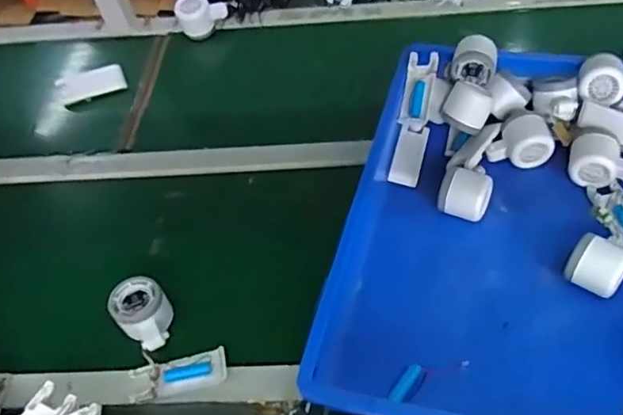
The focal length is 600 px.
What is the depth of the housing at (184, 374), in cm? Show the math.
Edges: (130, 376), (227, 366)
Real span ≈ 10.6 cm
Apparent span = √((227 - 130)² + (376 - 366)²) = 98 px
Depth = focal length × real span / apparent span = 600 × 10.6 / 98 = 64.9 cm
